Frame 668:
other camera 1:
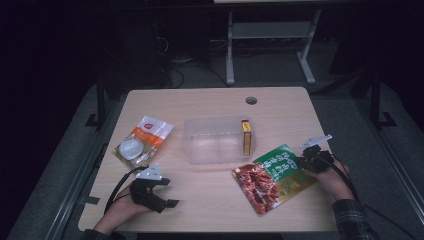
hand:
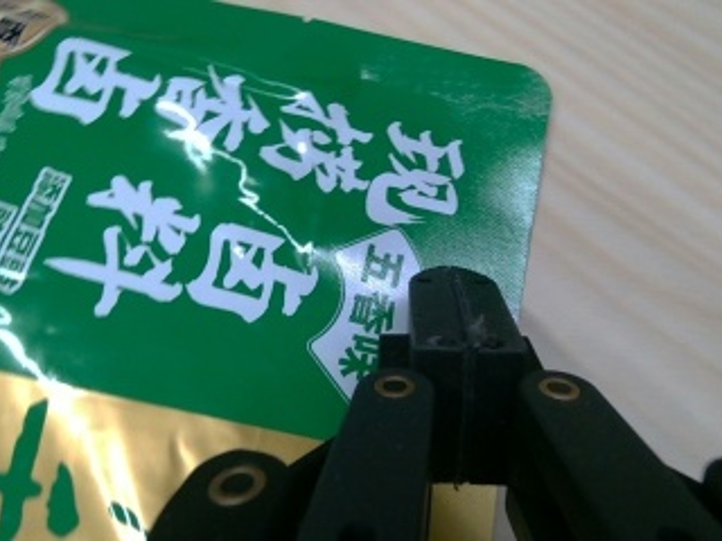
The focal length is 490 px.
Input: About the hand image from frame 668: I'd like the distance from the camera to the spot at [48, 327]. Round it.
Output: 13 centimeters from the camera.
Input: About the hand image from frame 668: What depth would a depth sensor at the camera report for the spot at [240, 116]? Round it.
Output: It's about 15 centimeters away.
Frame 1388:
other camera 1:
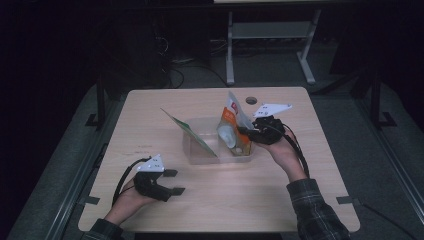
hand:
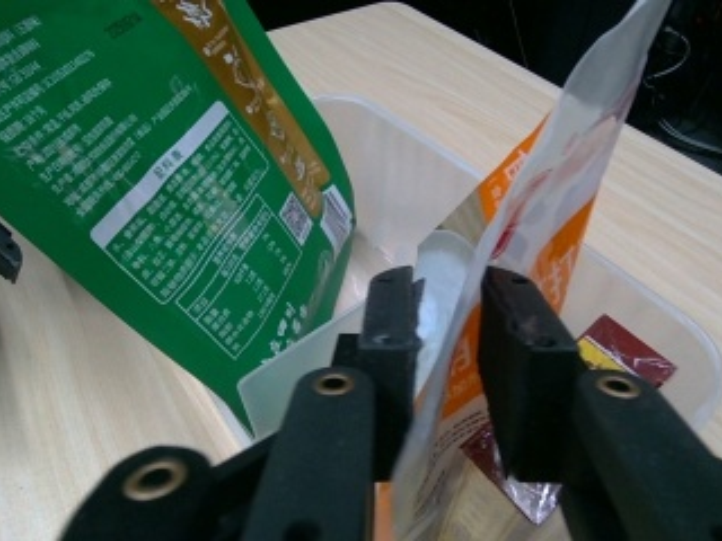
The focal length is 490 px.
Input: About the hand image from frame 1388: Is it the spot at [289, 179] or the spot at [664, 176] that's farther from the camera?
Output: My answer is the spot at [664, 176].
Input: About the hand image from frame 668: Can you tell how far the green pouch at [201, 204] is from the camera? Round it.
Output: Looks like 14 centimeters.
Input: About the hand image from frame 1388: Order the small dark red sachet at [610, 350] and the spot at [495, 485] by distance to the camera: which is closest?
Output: I'd say the spot at [495, 485].
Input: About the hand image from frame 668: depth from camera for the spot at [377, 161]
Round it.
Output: Depth: 14 centimeters.
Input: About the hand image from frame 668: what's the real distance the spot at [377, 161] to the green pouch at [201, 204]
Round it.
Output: Somewhere around 5 centimeters.
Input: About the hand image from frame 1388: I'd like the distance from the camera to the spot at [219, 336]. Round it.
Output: 20 centimeters or so.
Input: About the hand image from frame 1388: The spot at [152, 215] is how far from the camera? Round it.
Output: The depth is 18 centimeters.
